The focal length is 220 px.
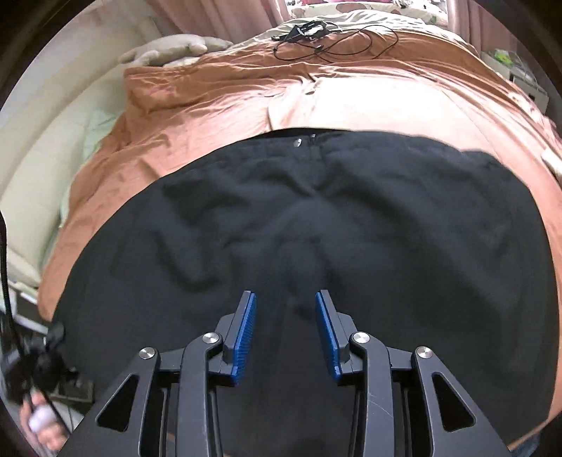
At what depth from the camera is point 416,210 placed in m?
0.174

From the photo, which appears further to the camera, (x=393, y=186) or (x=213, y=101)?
(x=213, y=101)

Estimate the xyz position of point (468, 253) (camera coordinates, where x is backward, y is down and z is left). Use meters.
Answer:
(-0.139, 0.011, -0.164)

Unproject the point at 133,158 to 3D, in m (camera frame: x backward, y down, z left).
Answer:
(-0.514, -0.258, 0.467)

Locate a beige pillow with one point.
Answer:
(175, 49)

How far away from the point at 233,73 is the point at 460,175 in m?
0.669

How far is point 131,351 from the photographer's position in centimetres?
16.7

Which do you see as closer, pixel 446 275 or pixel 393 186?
pixel 446 275

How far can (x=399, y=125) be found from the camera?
0.840 feet

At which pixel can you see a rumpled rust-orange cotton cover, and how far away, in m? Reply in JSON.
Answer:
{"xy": [217, 102], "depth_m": 0.501}

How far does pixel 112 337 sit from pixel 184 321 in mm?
115

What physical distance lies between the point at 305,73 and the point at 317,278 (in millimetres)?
534

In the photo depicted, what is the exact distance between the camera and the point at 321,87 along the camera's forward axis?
1.232ft

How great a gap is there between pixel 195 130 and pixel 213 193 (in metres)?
0.325

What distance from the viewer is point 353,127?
276 mm

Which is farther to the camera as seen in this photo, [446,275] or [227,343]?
[446,275]

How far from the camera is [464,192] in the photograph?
166mm

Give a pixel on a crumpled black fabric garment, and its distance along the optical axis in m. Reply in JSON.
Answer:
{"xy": [281, 218], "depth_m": 0.217}

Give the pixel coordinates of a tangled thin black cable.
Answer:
(319,48)

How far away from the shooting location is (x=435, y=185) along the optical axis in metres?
0.183

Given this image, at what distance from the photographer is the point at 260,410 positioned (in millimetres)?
130
